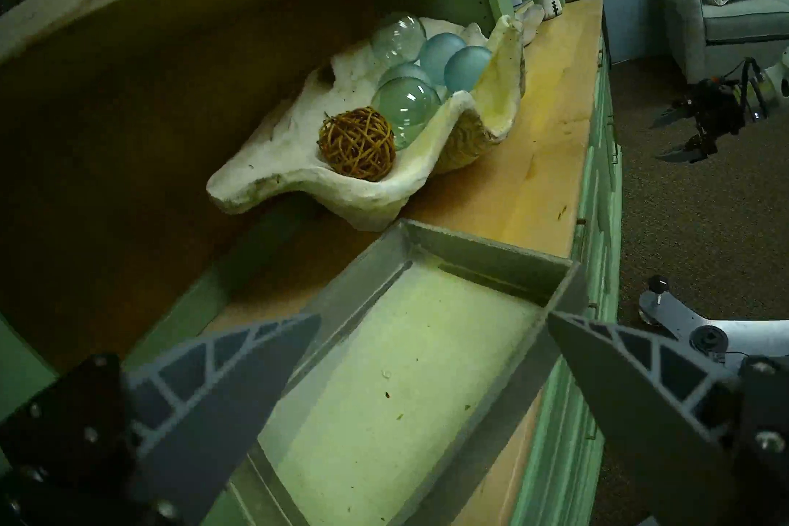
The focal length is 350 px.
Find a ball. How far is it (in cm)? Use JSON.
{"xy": [466, 66], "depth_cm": 50.5}
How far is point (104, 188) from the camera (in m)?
0.369
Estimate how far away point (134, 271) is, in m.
0.400
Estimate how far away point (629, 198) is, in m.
1.468
